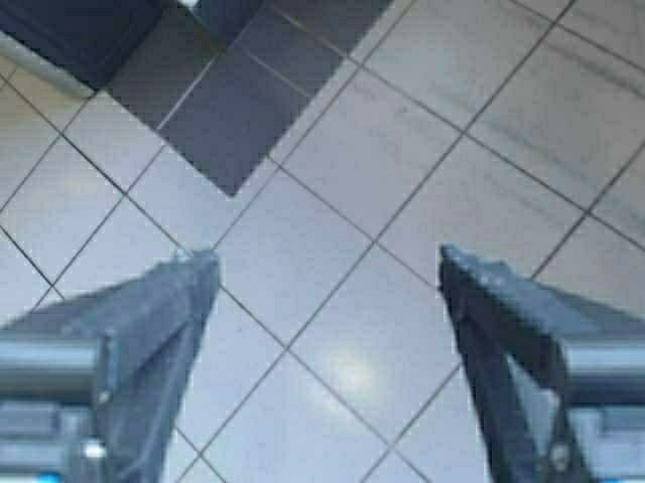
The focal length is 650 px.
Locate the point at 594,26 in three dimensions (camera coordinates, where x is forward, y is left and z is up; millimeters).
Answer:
(1297, -483, 394)

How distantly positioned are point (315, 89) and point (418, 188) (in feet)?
1.087

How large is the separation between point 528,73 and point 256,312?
2.451 feet

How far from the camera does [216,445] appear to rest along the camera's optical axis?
1358 millimetres

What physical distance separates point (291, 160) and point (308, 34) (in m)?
0.293

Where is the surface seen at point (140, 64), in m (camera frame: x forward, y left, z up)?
(1.617, 0.518, 0.396)

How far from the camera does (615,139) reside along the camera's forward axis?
4.085 feet

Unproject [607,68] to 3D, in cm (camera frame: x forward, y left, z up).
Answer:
(127.4, -50.0, 30.4)

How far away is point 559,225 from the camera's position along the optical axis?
1.243m

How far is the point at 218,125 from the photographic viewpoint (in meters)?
1.511

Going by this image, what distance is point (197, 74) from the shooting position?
1.554 meters

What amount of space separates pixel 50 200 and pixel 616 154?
1320mm

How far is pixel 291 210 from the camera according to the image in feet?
4.661

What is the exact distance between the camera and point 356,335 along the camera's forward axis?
131.7 centimetres

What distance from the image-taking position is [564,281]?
1.222 meters

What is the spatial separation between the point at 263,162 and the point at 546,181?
608 mm

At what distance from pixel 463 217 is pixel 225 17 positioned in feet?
2.281

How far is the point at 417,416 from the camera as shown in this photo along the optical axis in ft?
4.092
